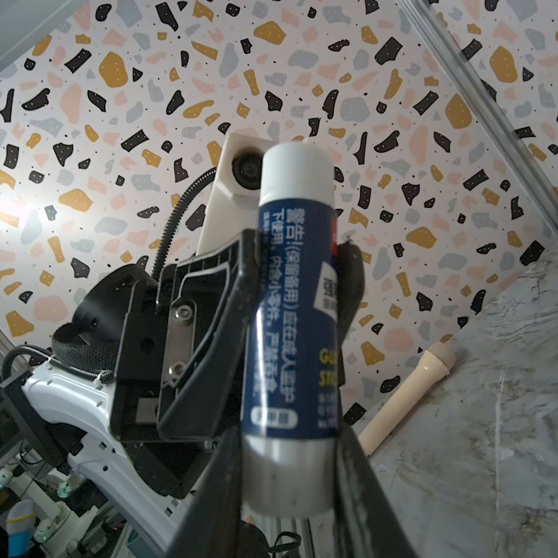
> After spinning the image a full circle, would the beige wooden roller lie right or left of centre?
Right.
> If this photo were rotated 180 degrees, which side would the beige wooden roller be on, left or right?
Left.
